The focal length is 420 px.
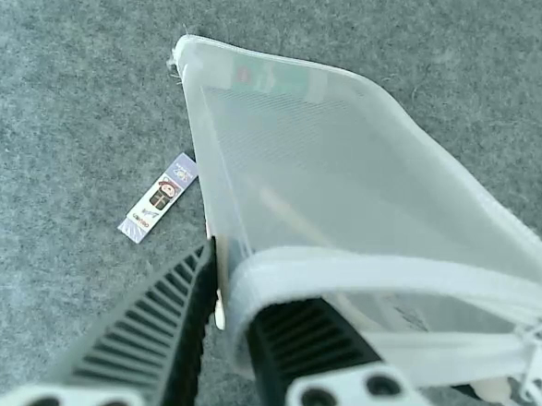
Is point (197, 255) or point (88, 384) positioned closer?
point (88, 384)

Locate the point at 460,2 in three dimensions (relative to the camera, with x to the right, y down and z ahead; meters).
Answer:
(0.127, -0.135, 0.285)

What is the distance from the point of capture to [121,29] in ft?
0.81

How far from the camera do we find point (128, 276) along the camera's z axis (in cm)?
25.1

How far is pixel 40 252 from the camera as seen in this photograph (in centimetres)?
24.2

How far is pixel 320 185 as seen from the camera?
23.7cm

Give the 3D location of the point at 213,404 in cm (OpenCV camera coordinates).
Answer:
(-3.6, 12.8, 26.4)

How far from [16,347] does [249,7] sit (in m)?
0.25

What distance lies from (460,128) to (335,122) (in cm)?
8.9

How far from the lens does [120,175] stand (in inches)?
9.80

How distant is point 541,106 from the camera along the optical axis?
11.74 inches

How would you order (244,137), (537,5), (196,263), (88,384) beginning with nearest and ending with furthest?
(88,384), (196,263), (244,137), (537,5)

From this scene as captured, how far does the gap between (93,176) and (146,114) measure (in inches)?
1.90

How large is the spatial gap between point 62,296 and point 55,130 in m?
0.10

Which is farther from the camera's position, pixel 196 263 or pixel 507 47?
pixel 507 47

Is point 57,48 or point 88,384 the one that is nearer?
point 88,384

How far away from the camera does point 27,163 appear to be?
240mm

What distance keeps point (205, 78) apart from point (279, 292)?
0.613 ft

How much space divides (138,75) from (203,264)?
0.559 ft

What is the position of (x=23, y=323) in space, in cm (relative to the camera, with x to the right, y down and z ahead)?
(-14.5, 7.1, 24.1)

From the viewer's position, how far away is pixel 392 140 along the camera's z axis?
0.27m

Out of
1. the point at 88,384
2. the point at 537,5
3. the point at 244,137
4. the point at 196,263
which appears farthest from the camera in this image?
the point at 537,5

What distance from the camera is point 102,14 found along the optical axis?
24.5 cm
